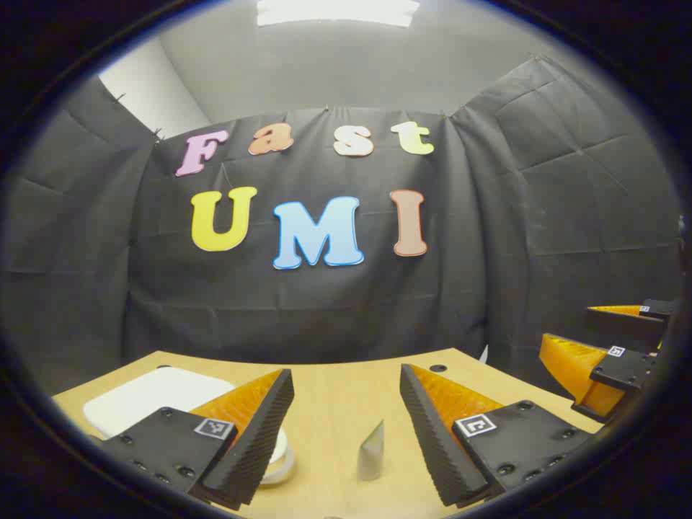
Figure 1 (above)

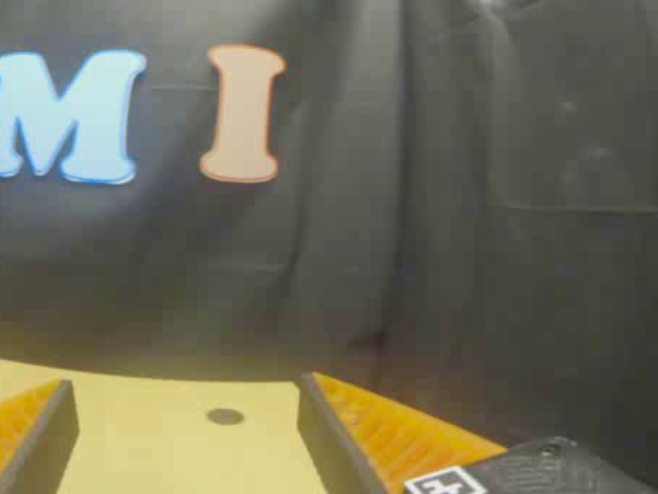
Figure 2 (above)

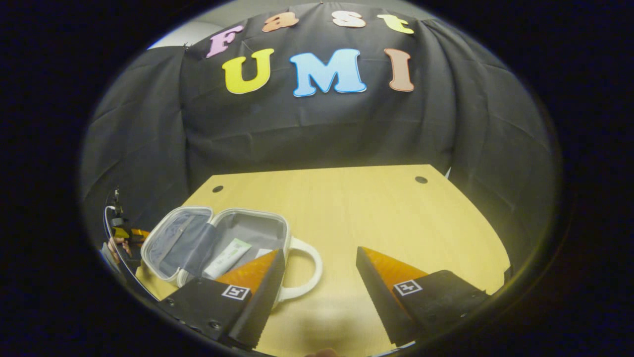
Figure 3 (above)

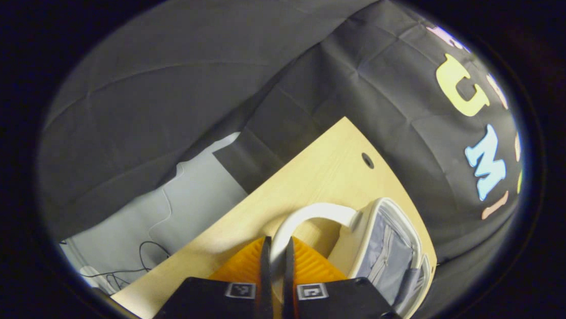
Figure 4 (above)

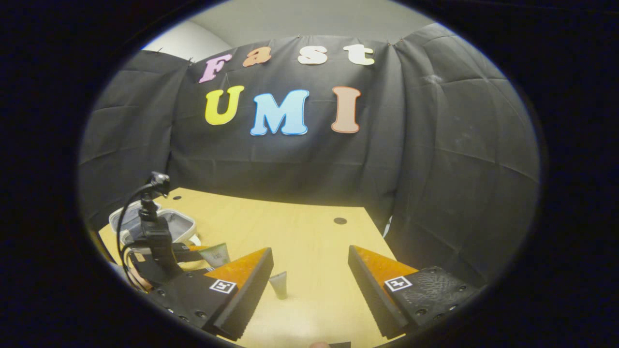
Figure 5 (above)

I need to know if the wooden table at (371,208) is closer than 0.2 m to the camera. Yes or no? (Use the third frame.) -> No.
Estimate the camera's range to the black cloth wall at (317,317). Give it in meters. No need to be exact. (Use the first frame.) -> 0.92
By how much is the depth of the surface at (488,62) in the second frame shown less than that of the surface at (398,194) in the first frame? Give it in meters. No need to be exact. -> 0.21
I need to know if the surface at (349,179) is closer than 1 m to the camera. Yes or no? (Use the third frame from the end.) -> Yes.
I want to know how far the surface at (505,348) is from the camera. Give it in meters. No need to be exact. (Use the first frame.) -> 0.72
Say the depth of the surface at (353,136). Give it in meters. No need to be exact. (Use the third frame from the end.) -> 0.68
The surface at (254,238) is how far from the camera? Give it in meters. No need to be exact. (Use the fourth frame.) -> 0.16
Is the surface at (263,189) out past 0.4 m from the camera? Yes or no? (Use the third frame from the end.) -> Yes.
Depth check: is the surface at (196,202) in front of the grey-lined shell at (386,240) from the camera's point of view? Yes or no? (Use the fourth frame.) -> No.
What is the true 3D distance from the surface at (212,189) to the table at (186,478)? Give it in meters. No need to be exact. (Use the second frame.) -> 0.54
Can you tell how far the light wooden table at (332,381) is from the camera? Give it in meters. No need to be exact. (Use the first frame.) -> 0.55
